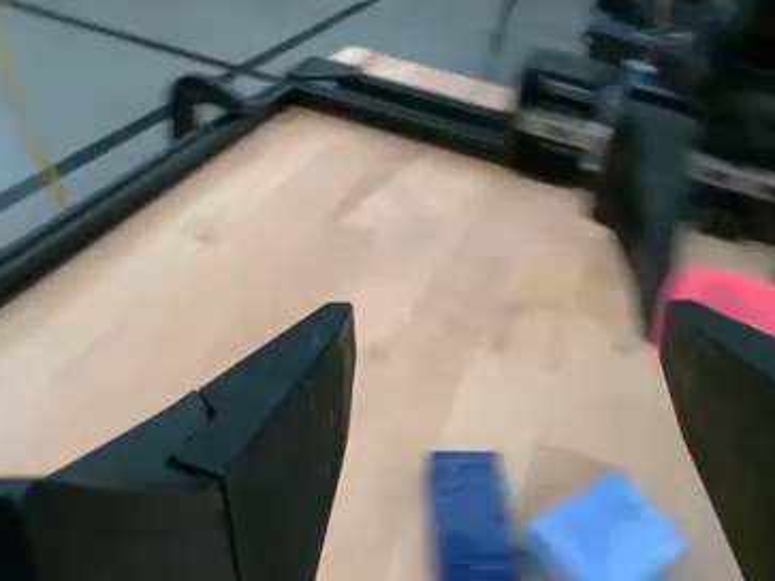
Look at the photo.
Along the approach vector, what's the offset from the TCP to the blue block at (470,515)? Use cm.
around 14 cm
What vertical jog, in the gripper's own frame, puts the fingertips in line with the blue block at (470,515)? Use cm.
down by 18 cm
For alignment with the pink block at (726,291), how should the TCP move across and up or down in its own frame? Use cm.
right by 7 cm; down by 3 cm
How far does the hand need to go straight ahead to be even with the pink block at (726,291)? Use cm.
around 7 cm
